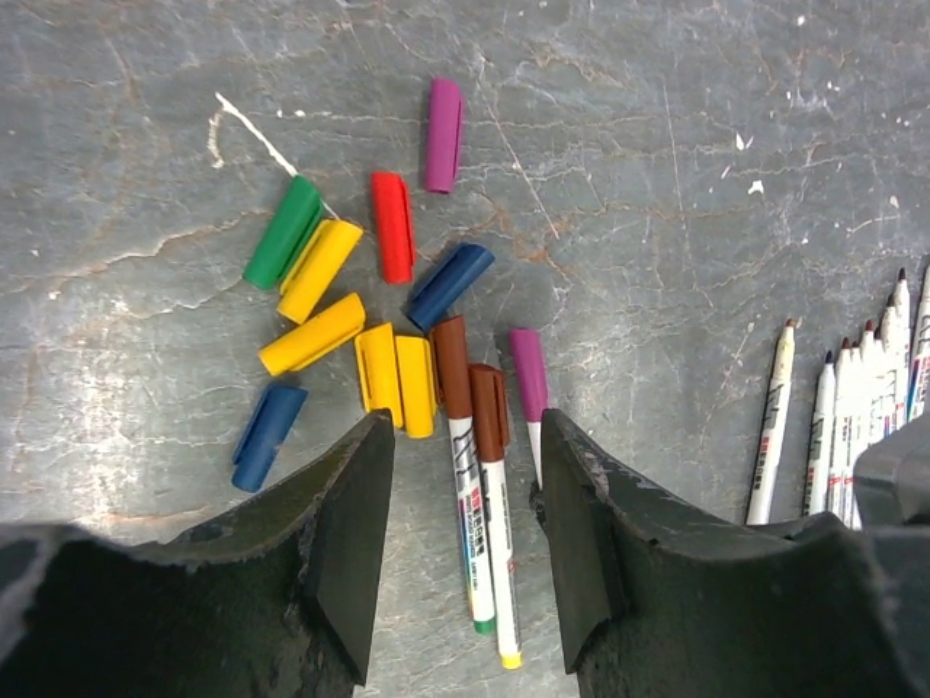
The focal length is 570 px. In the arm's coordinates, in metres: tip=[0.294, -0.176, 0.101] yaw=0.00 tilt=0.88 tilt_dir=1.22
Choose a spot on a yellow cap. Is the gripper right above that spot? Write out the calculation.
Yellow cap: at (292, 352)
Spot straight below the gripper: (390, 385)
Gap right in the picture ≈ -0.036 m
Gap up in the picture ≈ 0.014 m
Picture right, in the arm's axes = (cos(yaw), sin(yaw)) = (cos(0.00), sin(0.00)) = (1.000, 0.000)
Picture up, in the arm's axes = (-sin(yaw), cos(yaw)) = (0.000, 1.000)
Move = gap right × picture right + gap up × picture up = -0.036 × (1.000, 0.000) + 0.014 × (0.000, 1.000) = (-0.036, 0.014) m
Target = tip + move = (0.294, -0.176) + (-0.036, 0.014) = (0.258, -0.162) m
Length of the move = √((-0.036)² + 0.014²) = 0.039 m
Lined up (within 0.02 m)? 0.039 ≥ 0.02, so no
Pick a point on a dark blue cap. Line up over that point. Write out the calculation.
Dark blue cap: at (282, 400)
Spot straight below the gripper: (390, 385)
Gap right in the picture ≈ -0.040 m
Gap up in the picture ≈ -0.004 m
Picture right, in the arm's axes = (cos(yaw), sin(yaw)) = (cos(0.00), sin(0.00)) = (1.000, 0.000)
Picture up, in the arm's axes = (-sin(yaw), cos(yaw)) = (0.000, 1.000)
Move = gap right × picture right + gap up × picture up = -0.040 × (1.000, 0.000) + (-0.004) × (0.000, 1.000) = (-0.040, -0.004) m
Target = tip + move = (0.294, -0.176) + (-0.040, -0.004) = (0.254, -0.180) m
Length of the move = √((-0.040)² + (-0.004)²) = 0.040 m
Already lined up (within 0.02 m)? 0.040 ≥ 0.02, so no
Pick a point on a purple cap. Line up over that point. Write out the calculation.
Purple cap: at (443, 95)
Spot straight below the gripper: (390, 385)
Gap right in the picture ≈ 0.021 m
Gap up in the picture ≈ 0.111 m
Picture right, in the arm's axes = (cos(yaw), sin(yaw)) = (cos(0.00), sin(0.00)) = (1.000, 0.000)
Picture up, in the arm's axes = (-sin(yaw), cos(yaw)) = (0.000, 1.000)
Move = gap right × picture right + gap up × picture up = 0.021 × (1.000, 0.000) + 0.111 × (0.000, 1.000) = (0.021, 0.111) m
Target = tip + move = (0.294, -0.176) + (0.021, 0.111) = (0.315, -0.065) m
Length of the move = √(0.021² + 0.111²) = 0.113 m
Already lined up (within 0.02 m)? 0.113 ≥ 0.02, so no
